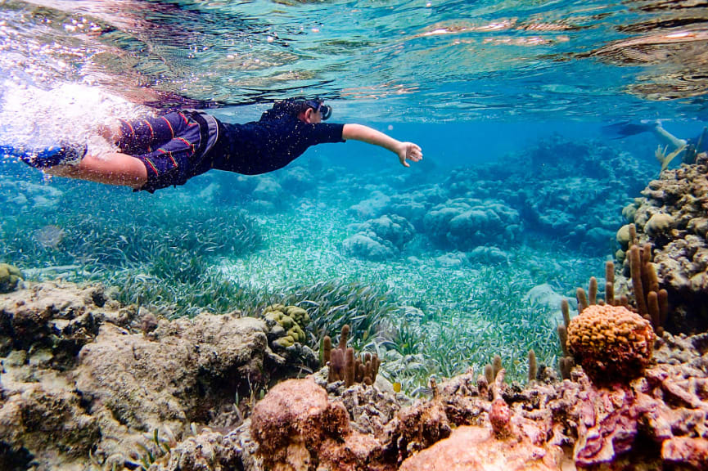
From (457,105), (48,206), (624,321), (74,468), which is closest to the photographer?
(624,321)

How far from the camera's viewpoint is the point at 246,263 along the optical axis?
10.8 metres

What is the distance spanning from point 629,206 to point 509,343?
5.21 metres

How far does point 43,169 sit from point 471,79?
15.0 meters

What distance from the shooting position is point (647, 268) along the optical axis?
428cm

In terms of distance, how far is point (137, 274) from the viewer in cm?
811

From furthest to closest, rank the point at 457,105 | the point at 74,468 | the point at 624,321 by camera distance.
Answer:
1. the point at 457,105
2. the point at 74,468
3. the point at 624,321

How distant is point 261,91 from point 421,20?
6.96 metres

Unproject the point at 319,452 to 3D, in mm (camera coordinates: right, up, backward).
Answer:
(-212, -1339, -1967)

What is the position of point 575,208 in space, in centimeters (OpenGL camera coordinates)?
(1291, 160, -1858)

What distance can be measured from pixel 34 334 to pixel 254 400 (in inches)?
115

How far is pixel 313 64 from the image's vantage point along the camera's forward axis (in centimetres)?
972

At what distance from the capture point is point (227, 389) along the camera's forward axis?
4.09 metres

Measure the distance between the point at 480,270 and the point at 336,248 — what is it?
6.13 meters

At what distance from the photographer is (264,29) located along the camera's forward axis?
22.9ft

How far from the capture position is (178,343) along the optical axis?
4066mm

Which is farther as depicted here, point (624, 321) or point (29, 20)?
point (29, 20)

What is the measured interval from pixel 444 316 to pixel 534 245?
1098 cm

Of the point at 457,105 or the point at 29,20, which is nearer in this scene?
the point at 29,20

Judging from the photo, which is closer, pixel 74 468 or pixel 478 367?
pixel 74 468

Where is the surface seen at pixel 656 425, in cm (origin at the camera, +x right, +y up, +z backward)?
(150, -94, -158)

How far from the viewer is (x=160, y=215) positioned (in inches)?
540

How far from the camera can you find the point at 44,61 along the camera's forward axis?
7852 mm
